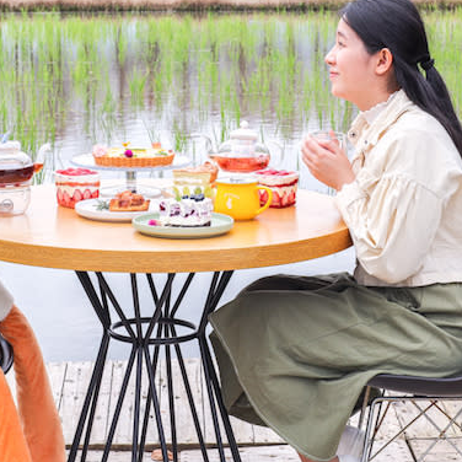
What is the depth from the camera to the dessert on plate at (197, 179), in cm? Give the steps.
Opposite edges: (172, 174), (217, 174)
True size across the line of sight ≈ 8.9 cm
Apparent size = 217 - 172 = 45 px
Focal length ≈ 1020 px
Depth = focal length · true size / apparent size = 1020 · 8.9 / 45 = 201.7 cm
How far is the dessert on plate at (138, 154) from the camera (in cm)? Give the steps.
Opposite edges: (91, 154), (175, 154)
True size across the line of sight ≈ 18.5 cm
Apparent size = 175 - 91 = 84 px
Depth = focal length · true size / apparent size = 1020 · 18.5 / 84 = 224.6 cm
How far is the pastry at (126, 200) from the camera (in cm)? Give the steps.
Opposite edges: (108, 202), (149, 202)
True size across the line of sight ≈ 8.4 cm
Apparent size = 149 - 108 = 41 px
Depth = focal length · true size / apparent size = 1020 · 8.4 / 41 = 209.0 cm
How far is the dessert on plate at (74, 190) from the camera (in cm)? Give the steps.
Opposite edges: (55, 186), (100, 186)
True size across the line of sight ≈ 9.5 cm
Apparent size = 100 - 55 = 45 px
Depth = focal length · true size / apparent size = 1020 · 9.5 / 45 = 215.3 cm
